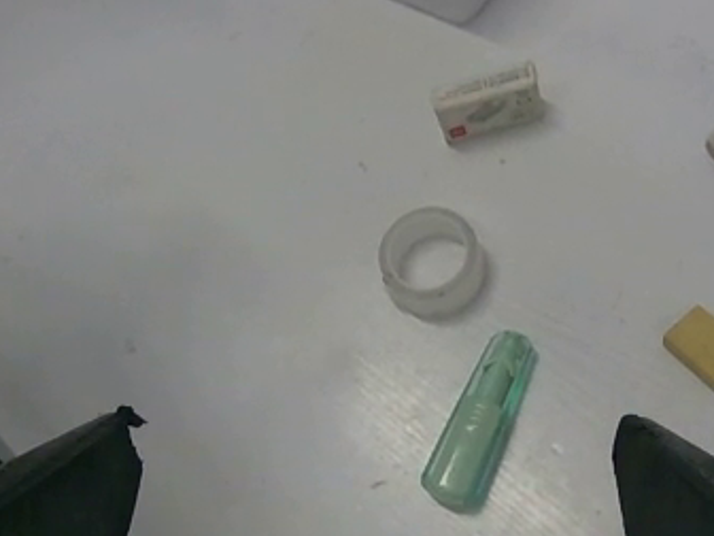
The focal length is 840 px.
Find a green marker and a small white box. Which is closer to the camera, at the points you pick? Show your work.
Green marker: pixel (460, 473), depth: about 36.4 cm
Small white box: pixel (502, 101), depth: about 42.4 cm
Compare the depths: 36.4 < 42.4
Answer: green marker
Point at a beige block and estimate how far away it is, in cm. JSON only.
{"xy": [700, 341], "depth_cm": 36.1}
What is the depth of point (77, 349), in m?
0.46
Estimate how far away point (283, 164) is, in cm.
47.3
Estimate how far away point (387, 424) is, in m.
0.40
